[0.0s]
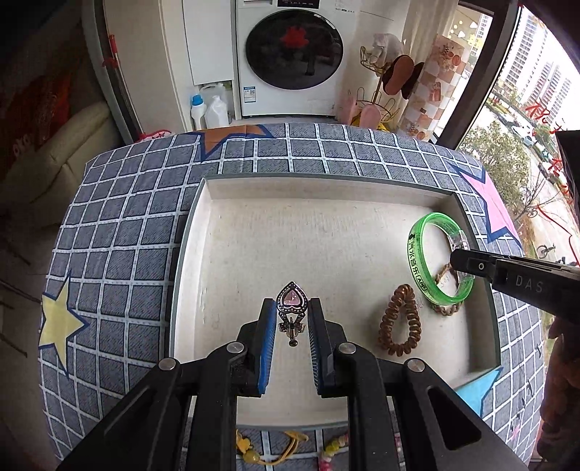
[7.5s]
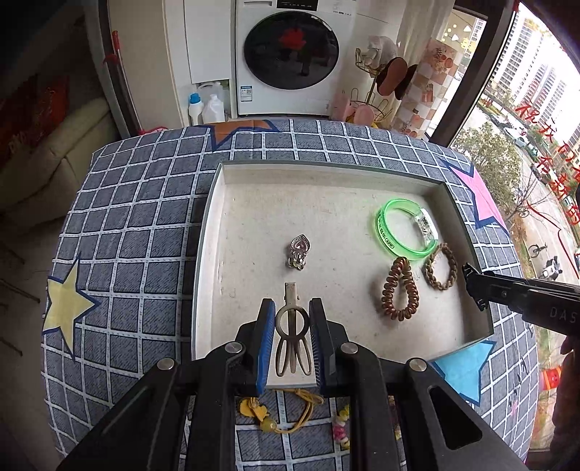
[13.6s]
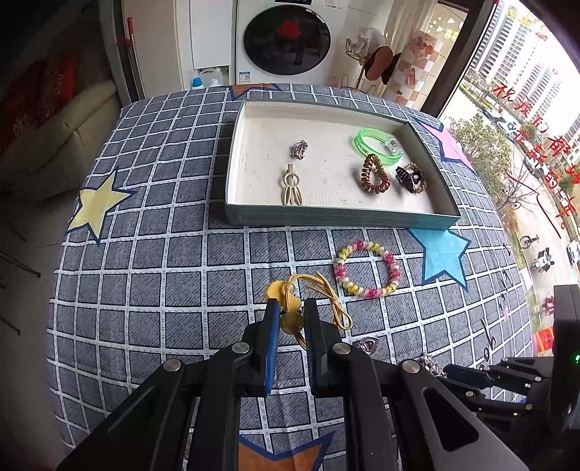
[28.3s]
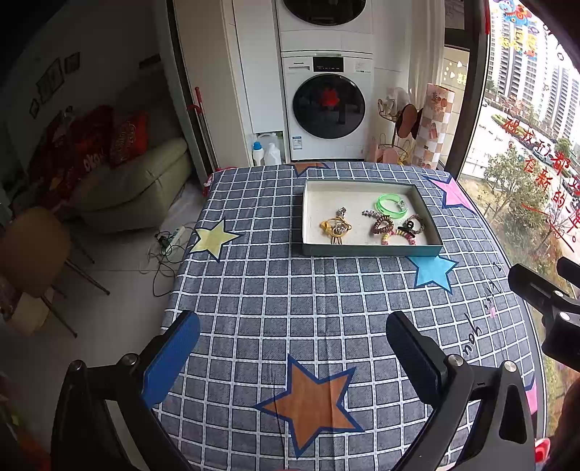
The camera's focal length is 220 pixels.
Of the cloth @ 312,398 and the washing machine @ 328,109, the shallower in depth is the cloth.
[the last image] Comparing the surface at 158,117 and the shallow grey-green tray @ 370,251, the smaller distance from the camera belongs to the shallow grey-green tray @ 370,251.
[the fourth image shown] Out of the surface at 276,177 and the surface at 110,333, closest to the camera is the surface at 276,177.
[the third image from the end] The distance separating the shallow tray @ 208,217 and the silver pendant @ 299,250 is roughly 9 cm.
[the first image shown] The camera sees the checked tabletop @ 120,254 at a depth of 19 cm.
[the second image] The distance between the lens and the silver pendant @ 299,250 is 20 cm.
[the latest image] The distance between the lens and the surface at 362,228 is 46 cm.
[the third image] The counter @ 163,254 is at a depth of 20 cm.
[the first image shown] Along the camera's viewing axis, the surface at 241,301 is 18 cm out.
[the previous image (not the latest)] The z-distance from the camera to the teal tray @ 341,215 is 22 cm.
